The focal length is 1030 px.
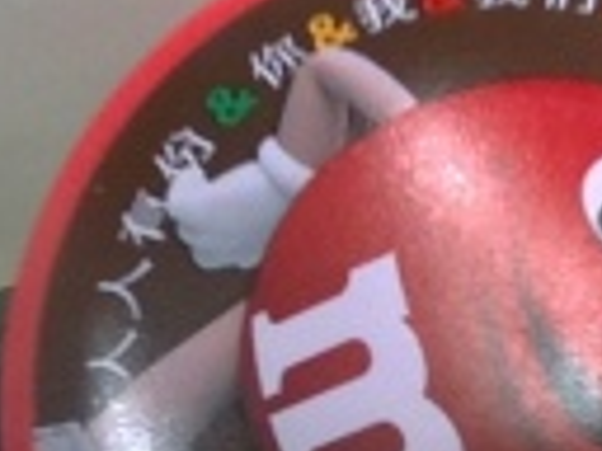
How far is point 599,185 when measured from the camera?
0.202 ft

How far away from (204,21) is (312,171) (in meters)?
0.01

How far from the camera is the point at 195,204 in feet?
0.21

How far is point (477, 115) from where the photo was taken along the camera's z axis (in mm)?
65

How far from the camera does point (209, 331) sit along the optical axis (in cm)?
6.2

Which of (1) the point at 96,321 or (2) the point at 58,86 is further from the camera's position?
(2) the point at 58,86

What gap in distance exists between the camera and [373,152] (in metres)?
0.06

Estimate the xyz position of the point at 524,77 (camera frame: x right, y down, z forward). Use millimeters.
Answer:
(15, -10, 66)

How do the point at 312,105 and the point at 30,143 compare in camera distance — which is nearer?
the point at 312,105

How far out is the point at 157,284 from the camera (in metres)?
0.06

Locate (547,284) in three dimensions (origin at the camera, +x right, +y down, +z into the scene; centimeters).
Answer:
(1.5, 0.3, 5.9)

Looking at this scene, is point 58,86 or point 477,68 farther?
point 58,86

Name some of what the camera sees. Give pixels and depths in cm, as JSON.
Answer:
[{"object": "red-lidded candy tub", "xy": [519, 392], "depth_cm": 5.7}]

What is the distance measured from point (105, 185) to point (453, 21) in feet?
0.08

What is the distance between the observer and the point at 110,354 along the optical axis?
0.207ft

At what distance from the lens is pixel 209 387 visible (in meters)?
0.06
